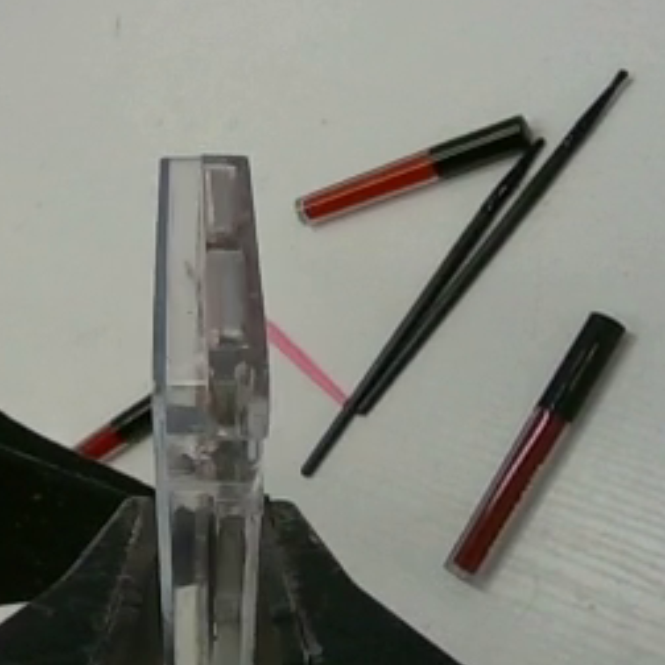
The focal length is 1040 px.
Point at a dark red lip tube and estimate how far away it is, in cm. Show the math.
Pixel: (576, 378)
Endpoints: (459, 573), (611, 320)
Size in pixels = sqrt((611 - 459)^2 + (573 - 320)^2) = 295 px
Actual size ≈ 10.1 cm
Depth = focal length * actual size / size in pixels = 1040 * 10.1 / 295 = 35.6 cm
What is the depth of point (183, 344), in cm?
11.3
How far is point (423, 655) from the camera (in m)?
0.09
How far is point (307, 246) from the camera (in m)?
0.46
